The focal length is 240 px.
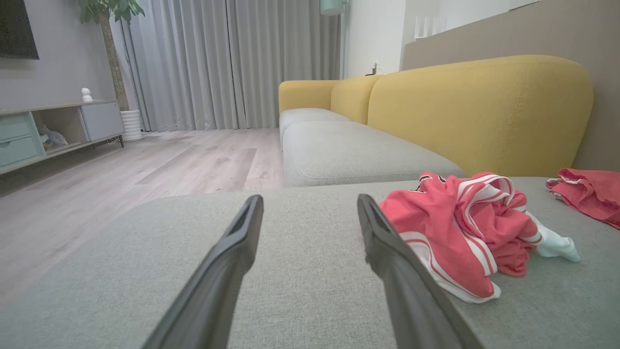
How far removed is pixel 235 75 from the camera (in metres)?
3.419

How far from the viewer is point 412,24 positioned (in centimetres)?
169.3

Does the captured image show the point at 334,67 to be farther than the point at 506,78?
Yes

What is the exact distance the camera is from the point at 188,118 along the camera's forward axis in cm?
351.5

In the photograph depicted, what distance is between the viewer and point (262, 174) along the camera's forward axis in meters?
1.719

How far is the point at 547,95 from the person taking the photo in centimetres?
61.8

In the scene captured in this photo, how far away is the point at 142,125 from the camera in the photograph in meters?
3.439

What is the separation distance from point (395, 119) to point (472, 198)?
1156mm

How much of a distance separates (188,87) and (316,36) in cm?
199.9

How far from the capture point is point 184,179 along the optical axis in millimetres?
1630

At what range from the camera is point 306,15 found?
10.790ft

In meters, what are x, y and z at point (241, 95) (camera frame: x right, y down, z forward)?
(-1.018, -1.339, 3.527)

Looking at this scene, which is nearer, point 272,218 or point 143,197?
point 272,218

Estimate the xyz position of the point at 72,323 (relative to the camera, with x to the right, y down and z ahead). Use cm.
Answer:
(-22.7, 13.3, 21.2)

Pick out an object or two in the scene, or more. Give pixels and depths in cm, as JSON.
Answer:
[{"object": "garment", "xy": [460, 228], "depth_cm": 23.7}]

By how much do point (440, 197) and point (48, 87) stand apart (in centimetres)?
314.9

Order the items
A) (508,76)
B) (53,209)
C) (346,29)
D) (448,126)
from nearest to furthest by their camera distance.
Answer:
(508,76) → (448,126) → (53,209) → (346,29)

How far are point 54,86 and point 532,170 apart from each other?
3414 mm
